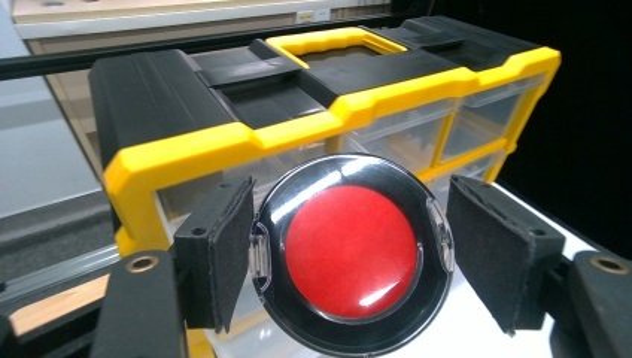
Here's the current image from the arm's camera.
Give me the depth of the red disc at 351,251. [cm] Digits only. 8.0
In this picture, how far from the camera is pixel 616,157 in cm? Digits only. 69.9
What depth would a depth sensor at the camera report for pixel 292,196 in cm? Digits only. 8.4
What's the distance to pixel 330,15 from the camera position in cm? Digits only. 150.4
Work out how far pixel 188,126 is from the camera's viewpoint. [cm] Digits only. 17.2
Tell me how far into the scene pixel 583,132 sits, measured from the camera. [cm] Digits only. 74.6
